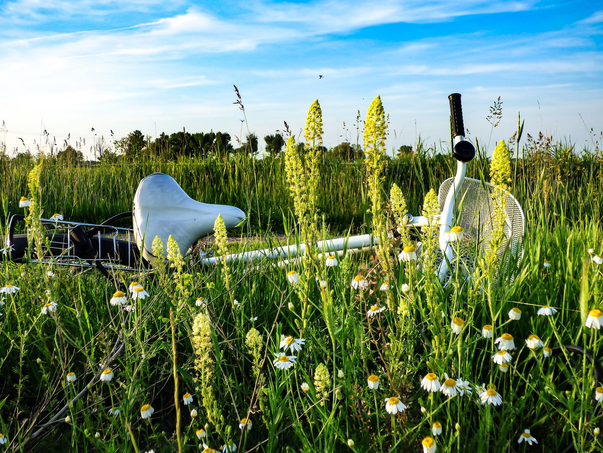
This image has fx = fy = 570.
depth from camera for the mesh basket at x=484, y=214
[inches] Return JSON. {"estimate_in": 62.0}
